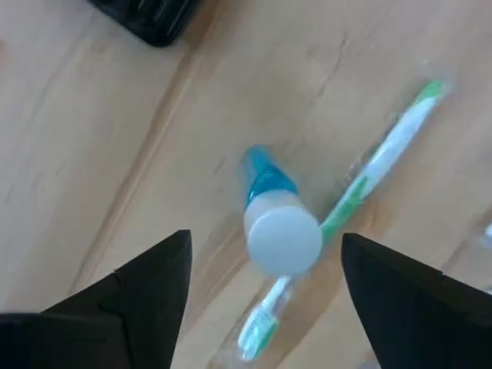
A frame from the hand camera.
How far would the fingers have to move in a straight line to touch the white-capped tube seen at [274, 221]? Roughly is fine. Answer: 1 cm
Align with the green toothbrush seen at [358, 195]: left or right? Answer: Right
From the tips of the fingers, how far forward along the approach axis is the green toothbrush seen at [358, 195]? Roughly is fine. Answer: 7 cm
